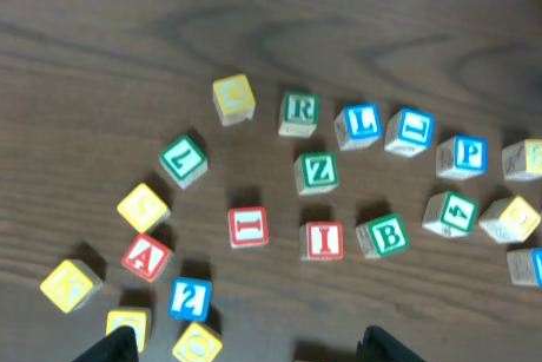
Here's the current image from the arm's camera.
Q: Considering only the image's vertical axis, to reach the yellow cube at 144,210, which way does the block at 71,284 need to move?
[A] down [B] up
A: [B] up
Q: With the gripper camera fixed, should the red-bordered cube at 146,257 be shifted right or left to centre it horizontally?
[A] right [B] left
A: [A] right
Q: Looking at this shot, is the yellow cube at 144,210 on the right side of the fingertips?
[A] Yes [B] No
A: [B] No
